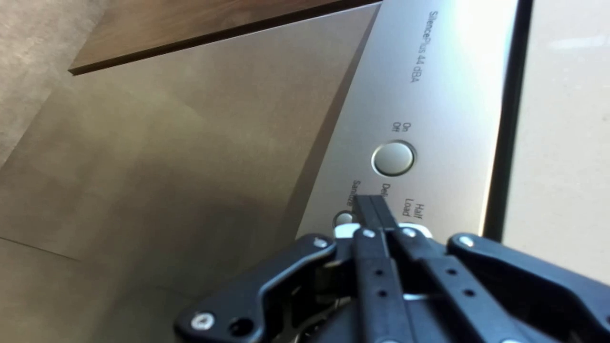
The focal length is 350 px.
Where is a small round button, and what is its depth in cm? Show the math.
Pixel: (392, 157)
Opposite edges: (373, 159), (413, 159)
Apparent span = 413 - 373 = 40 px
Actual span ≈ 2.3 cm
Depth = focal length * actual span / apparent span = 350 * 2.3 / 40 = 20.1 cm
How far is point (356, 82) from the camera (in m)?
0.239
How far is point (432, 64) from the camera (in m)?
0.213
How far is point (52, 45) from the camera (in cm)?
63.0
